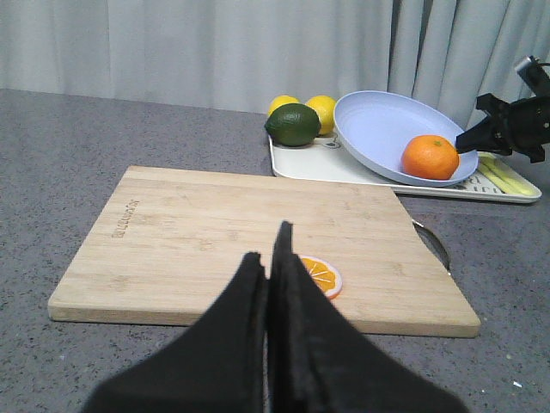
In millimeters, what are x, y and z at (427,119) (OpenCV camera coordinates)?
(258, -116, 720)

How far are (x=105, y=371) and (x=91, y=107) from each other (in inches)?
22.65

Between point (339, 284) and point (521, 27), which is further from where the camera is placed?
point (521, 27)

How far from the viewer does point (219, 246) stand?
38.8 cm

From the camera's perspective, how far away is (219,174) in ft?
1.715

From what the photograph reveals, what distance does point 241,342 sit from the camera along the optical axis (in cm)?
7.2

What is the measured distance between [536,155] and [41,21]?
82.5cm

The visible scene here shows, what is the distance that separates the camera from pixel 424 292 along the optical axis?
1.189ft

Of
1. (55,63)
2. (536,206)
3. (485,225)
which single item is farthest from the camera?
(55,63)

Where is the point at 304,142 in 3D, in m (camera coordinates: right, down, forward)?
(0.046, -0.071, 0.665)

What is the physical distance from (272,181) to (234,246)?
14.8cm

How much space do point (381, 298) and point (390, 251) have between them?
0.074 metres

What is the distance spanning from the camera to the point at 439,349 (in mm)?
327

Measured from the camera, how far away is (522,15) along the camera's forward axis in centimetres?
77.7

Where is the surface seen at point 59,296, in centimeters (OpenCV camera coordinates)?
(-15.8, 8.0, 31.1)

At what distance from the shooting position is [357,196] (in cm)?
51.2

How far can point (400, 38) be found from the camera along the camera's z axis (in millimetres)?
776

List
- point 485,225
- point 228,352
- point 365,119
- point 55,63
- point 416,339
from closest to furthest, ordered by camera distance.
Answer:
point 228,352
point 416,339
point 485,225
point 365,119
point 55,63

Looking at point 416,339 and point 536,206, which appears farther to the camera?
point 536,206

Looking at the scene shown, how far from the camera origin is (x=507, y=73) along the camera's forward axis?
84.0 cm

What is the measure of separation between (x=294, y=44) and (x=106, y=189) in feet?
1.493

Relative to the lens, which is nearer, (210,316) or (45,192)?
(210,316)
